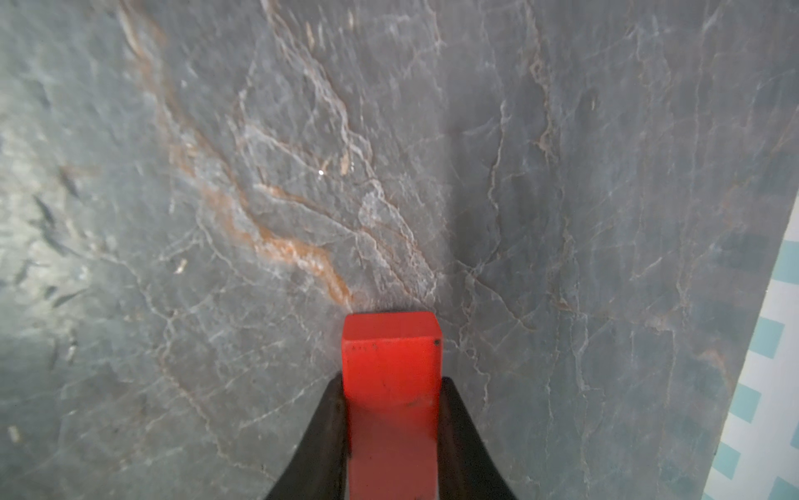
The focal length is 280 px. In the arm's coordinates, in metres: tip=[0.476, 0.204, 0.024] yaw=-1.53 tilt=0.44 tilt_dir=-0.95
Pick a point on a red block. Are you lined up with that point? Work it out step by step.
Red block: pixel (392, 346)
Where the gripper would land: (394, 401)
Gap right in the picture ≈ -0.004 m
Gap up in the picture ≈ 0.025 m
Picture right, in the arm's axes = (cos(yaw), sin(yaw)) = (cos(-1.53), sin(-1.53)) = (0.041, -0.999)
Picture up, in the arm's axes = (-sin(yaw), cos(yaw)) = (0.999, 0.041)
Move = gap right × picture right + gap up × picture up = -0.004 × (0.041, -0.999) + 0.025 × (0.999, 0.041) = (0.025, 0.005) m
Goal = tip + move = (0.476, 0.204) + (0.025, 0.005) = (0.501, 0.209) m
Distance to move = √(0.025² + 0.005²) = 0.025 m
Lined up (within 0.02 m)? 0.025 ≥ 0.02, so no
